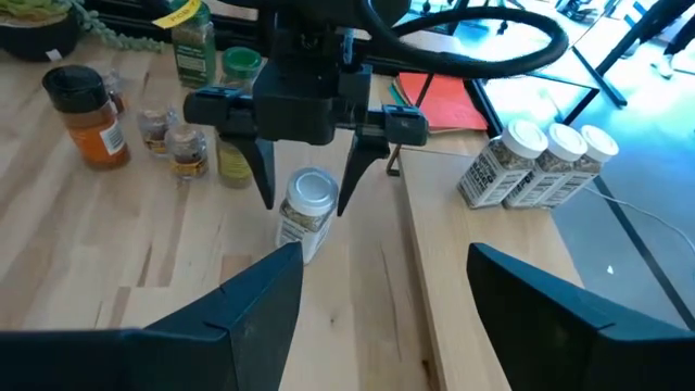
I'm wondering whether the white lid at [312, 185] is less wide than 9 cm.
yes
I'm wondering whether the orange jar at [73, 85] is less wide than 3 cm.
no
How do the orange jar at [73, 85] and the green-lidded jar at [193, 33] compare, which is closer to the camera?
the orange jar
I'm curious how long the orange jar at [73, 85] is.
about 10.8 cm
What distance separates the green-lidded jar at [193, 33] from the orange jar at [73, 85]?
about 16.8 cm
